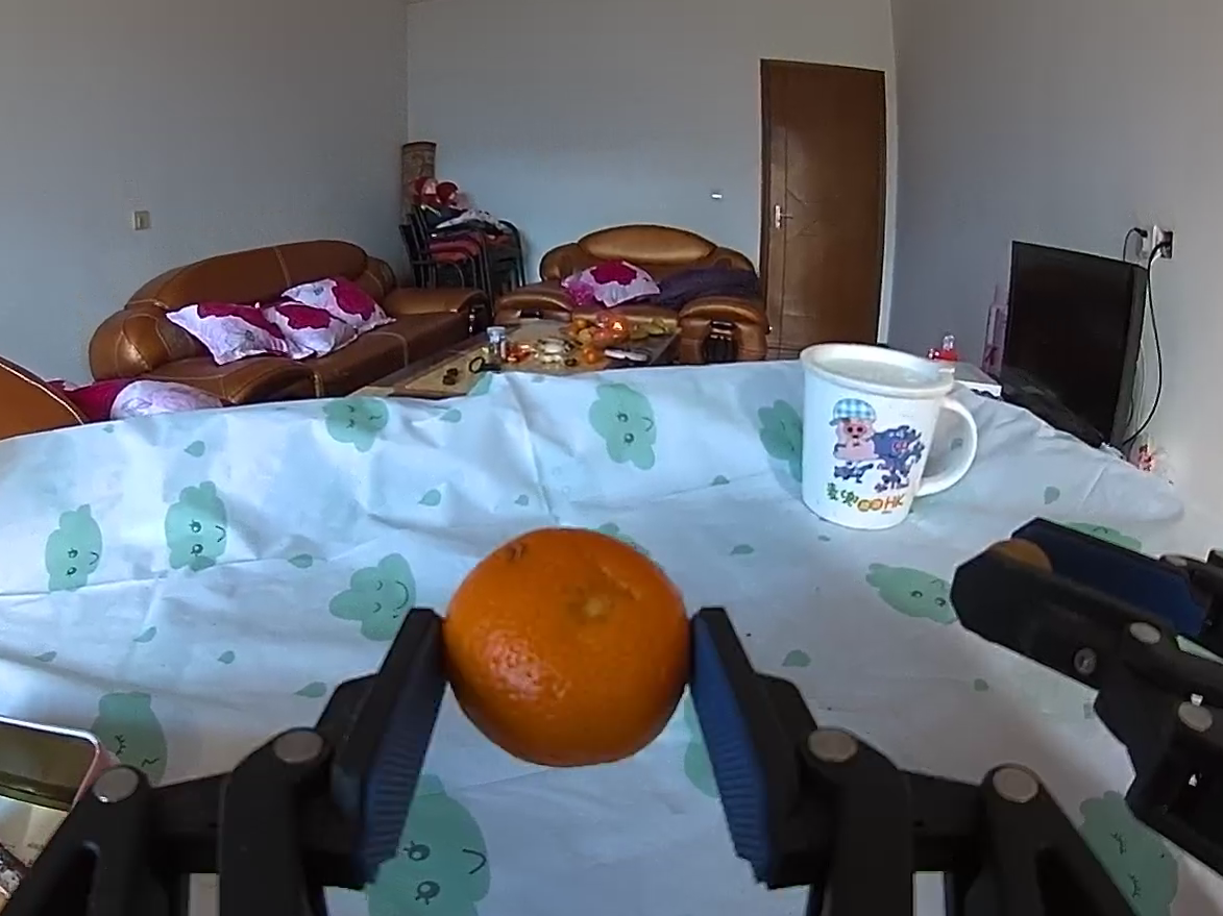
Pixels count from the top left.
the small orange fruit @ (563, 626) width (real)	4.3 cm
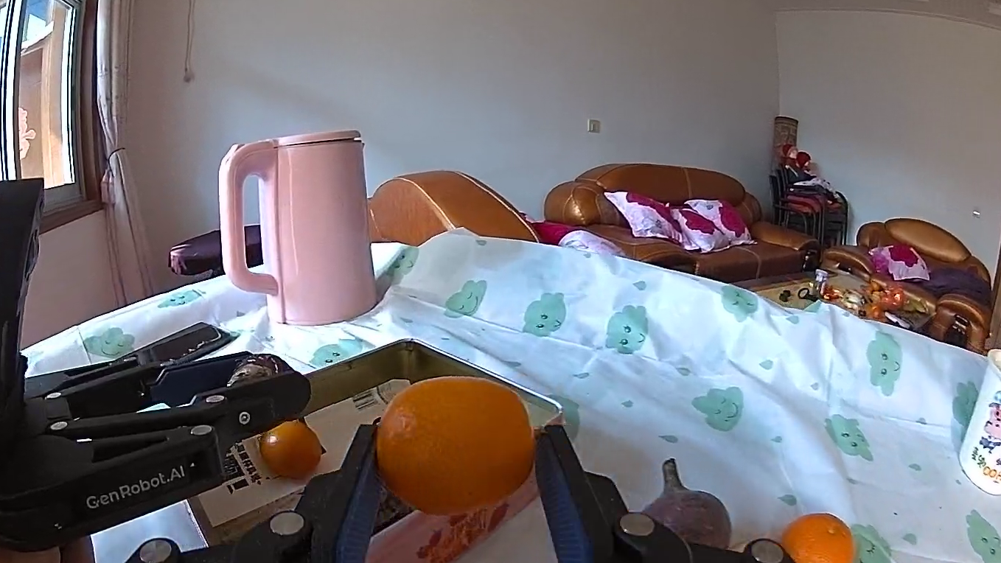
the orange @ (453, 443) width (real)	3.8 cm
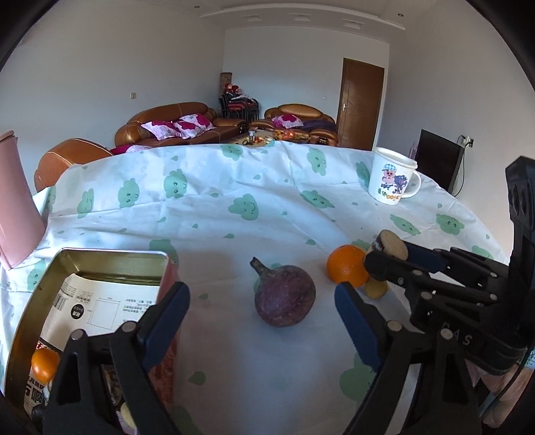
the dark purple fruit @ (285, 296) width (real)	4.4 cm
